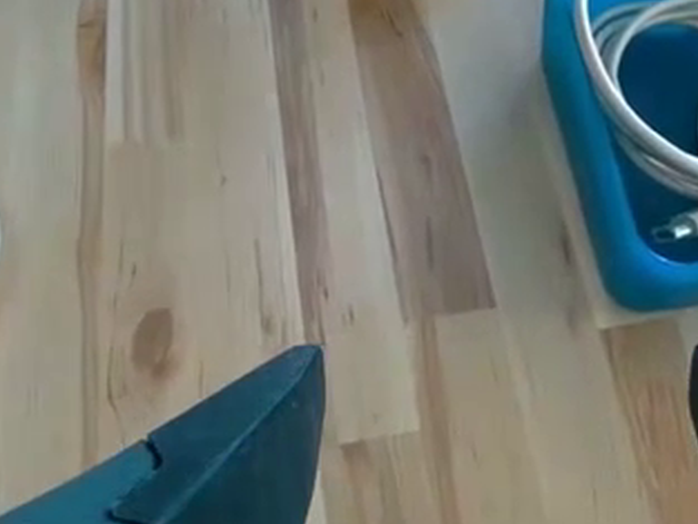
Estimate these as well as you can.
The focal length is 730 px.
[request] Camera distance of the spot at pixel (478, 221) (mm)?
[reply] 352 millimetres or so.
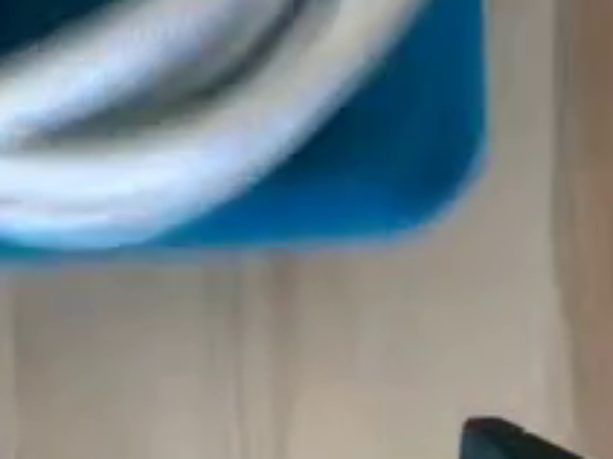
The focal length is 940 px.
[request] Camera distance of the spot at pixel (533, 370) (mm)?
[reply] 245 millimetres or so.
